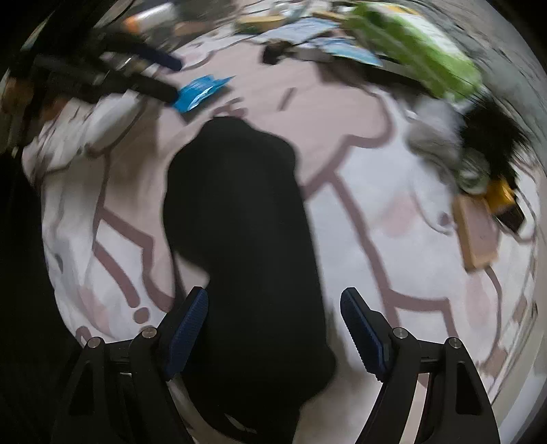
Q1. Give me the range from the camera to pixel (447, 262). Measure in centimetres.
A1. Close to 13.6 cm.

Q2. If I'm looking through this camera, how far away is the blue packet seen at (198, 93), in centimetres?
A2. Approximately 16.0 cm.

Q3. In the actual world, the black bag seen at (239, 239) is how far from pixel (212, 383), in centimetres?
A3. Estimated: 8.5 cm.

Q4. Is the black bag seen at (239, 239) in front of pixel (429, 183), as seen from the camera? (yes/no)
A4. Yes

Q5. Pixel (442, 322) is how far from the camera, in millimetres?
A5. Close to 125 mm.

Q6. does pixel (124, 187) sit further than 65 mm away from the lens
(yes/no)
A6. Yes

